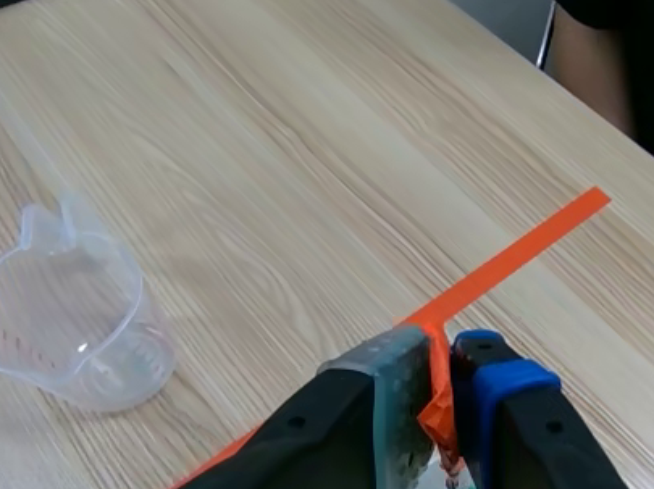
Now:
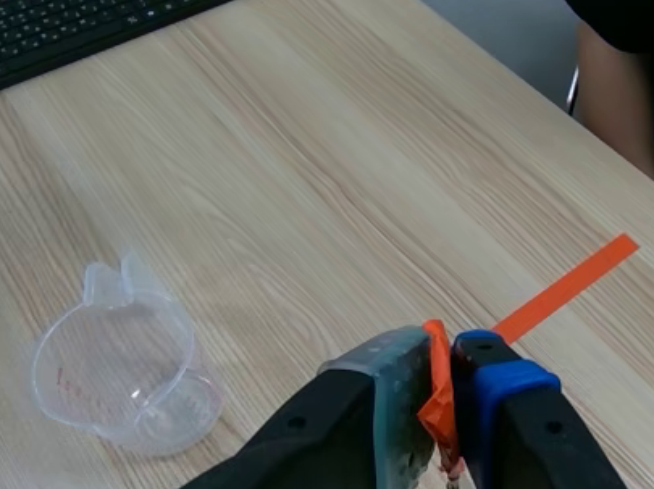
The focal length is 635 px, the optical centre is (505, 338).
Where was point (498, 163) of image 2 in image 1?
[466, 115]
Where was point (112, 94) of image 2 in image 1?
[53, 38]
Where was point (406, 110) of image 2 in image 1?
[370, 60]
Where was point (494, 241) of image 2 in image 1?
[462, 193]
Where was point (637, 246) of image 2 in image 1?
[608, 199]
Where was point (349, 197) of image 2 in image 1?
[310, 148]
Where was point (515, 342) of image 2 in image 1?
[485, 296]
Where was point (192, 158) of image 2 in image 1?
[143, 107]
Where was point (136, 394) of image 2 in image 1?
[82, 348]
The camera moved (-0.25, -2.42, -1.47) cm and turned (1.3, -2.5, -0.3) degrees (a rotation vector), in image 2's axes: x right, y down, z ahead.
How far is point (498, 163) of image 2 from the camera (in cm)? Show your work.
Same point in image 1: (466, 115)
Lens distortion: small
Without the rotation = (466, 115) rotated by (-1.3, 2.5, 0.3) degrees = (495, 131)
Parallax in y = 131 − 163 = -32 px
Pixels from centre = 131 − 338 = -207 px
Depth = (focal length × move down − pixels from centre × move ahead) ÷ parallax = (635 × (-2.42) − (-207) × (-1.47)) ÷ (-32) = (-1536.7 − 304.29) ÷ (-32) = -1840.99 ÷ (-32) = 57.5 cm
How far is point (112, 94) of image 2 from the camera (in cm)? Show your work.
Same point in image 1: (53, 38)
Lens distortion: too large to triangulate
Depth ≈ 60.0 cm
